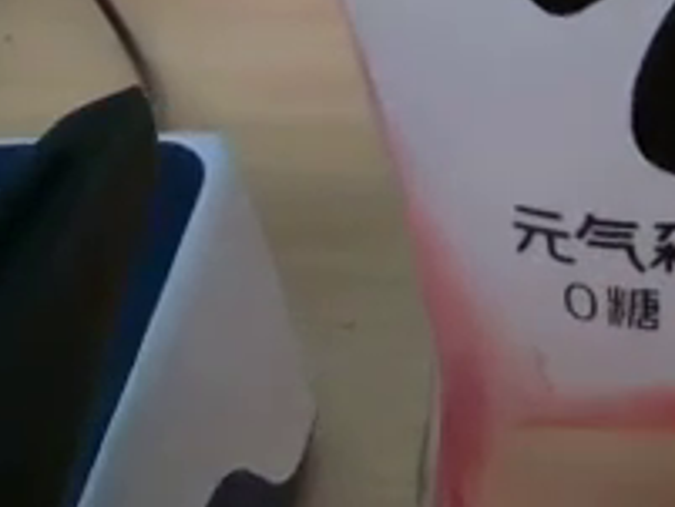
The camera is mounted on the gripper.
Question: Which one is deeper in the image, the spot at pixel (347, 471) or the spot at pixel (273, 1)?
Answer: The spot at pixel (273, 1) is farther.

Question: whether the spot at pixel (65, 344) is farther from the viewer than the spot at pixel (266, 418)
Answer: no

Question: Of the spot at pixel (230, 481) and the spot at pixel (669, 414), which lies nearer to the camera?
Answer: The spot at pixel (669, 414) sits closer.

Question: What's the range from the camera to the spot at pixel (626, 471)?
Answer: Around 9.8 centimetres.

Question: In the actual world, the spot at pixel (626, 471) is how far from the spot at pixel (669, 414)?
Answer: About 0.9 centimetres.

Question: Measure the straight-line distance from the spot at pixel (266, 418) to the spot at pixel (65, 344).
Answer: Best guess: 8.4 centimetres.

